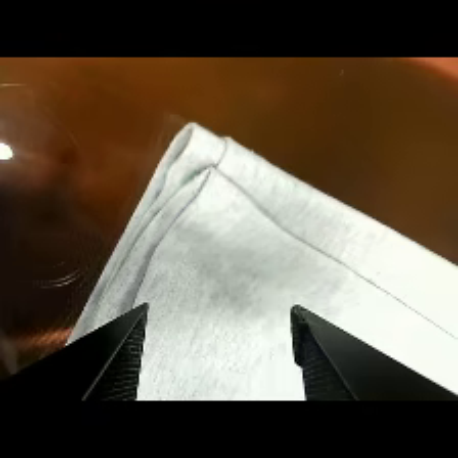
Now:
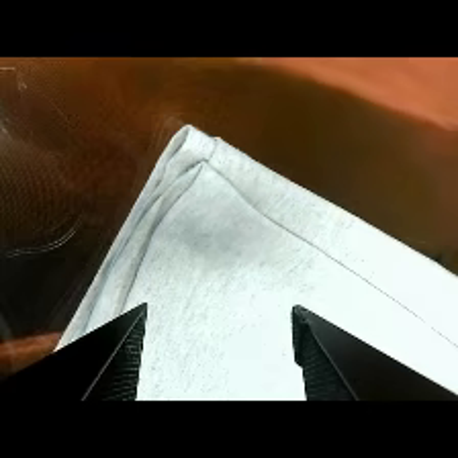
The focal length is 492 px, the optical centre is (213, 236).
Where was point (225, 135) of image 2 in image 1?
[237, 136]
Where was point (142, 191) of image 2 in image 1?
[139, 202]
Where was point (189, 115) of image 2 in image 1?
[193, 113]
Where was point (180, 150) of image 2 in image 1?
[184, 153]
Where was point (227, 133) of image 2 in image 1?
[239, 134]
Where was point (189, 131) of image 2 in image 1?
[193, 130]
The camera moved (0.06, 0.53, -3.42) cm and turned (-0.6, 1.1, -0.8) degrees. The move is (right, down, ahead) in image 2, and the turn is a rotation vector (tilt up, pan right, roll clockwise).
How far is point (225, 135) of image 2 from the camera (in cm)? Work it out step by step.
In image 1: (237, 136)
Lens distortion: small
Without the rotation = (237, 136) rotated by (0.6, -1.1, 0.8) degrees = (229, 131)
Shift in x = 229 - 225 = 4 px, too small to triangulate
Depth ≈ 22.6 cm
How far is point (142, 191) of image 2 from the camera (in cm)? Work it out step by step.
In image 1: (139, 202)
Lens distortion: small
Without the rotation = (139, 202) rotated by (0.6, -1.1, 0.8) degrees = (130, 196)
Shift in x = 130 - 142 = -12 px
Pixels from centre = 130 - 213 = -83 px
Depth = (focal length * move right - pixels from centre * move ahead) / shift = (492 * 0.06 - (-83) * (-3.42)) / (-12) = (29.52 - 283.86) / (-12) = -254.34 / (-12) = 21.2 cm
